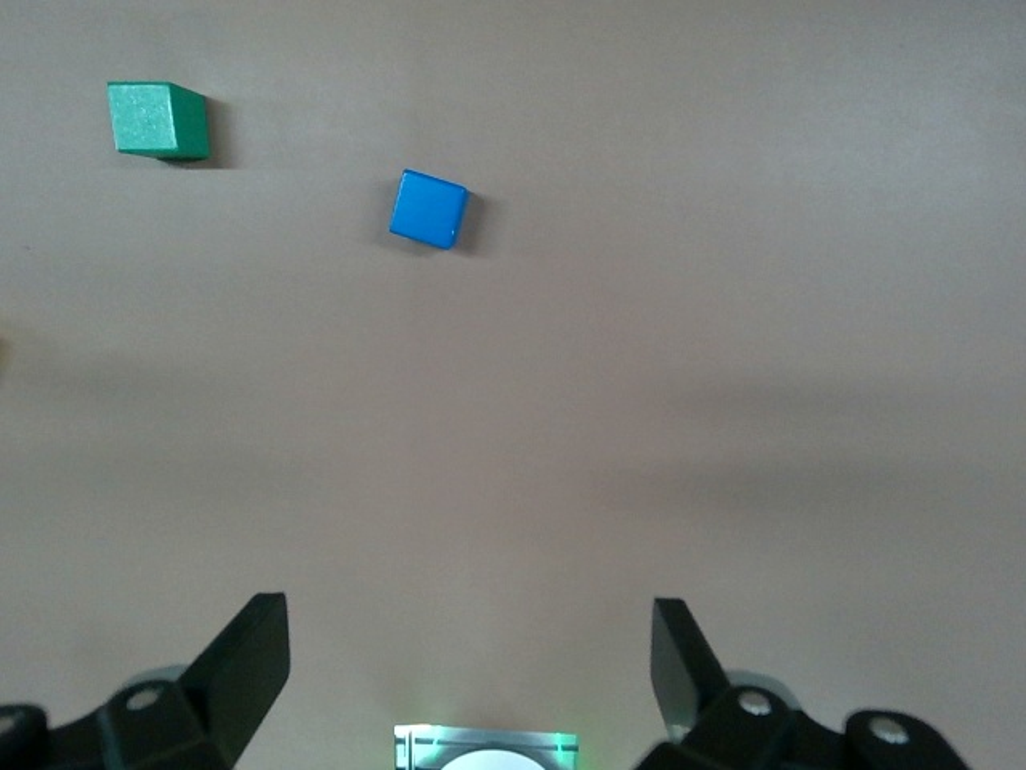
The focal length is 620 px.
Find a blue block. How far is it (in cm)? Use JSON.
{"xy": [428, 204], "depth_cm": 47.8}
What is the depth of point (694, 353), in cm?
54.7
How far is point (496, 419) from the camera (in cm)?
56.4
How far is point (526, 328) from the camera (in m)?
0.545
